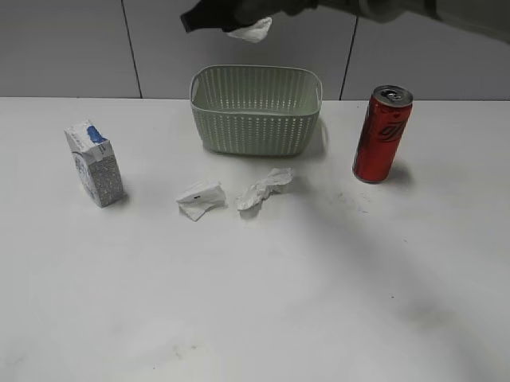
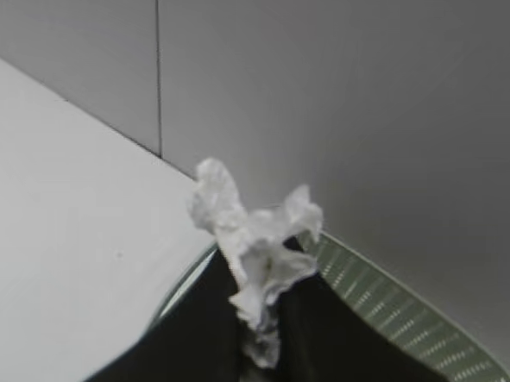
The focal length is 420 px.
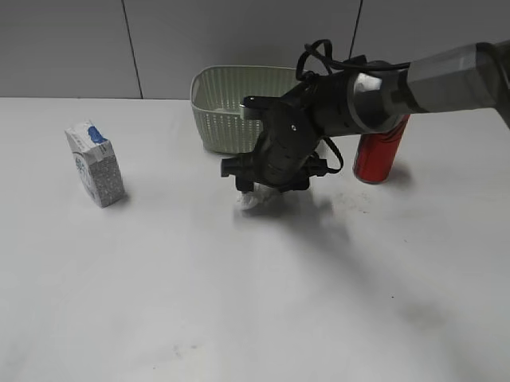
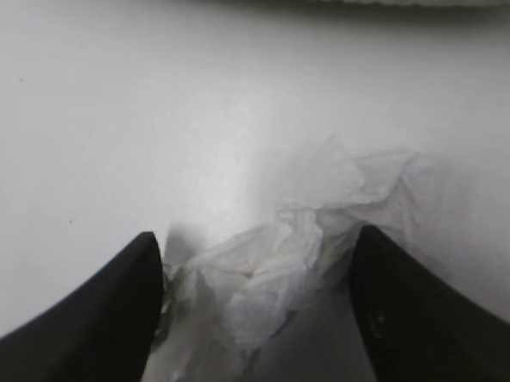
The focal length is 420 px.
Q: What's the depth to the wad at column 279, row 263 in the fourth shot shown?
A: 4.5 inches.
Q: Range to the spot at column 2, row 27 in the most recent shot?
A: 5.1 inches.
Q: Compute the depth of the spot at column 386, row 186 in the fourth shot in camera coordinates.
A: 4.4 inches.
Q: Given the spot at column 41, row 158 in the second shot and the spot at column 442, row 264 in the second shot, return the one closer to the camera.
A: The spot at column 442, row 264 in the second shot.
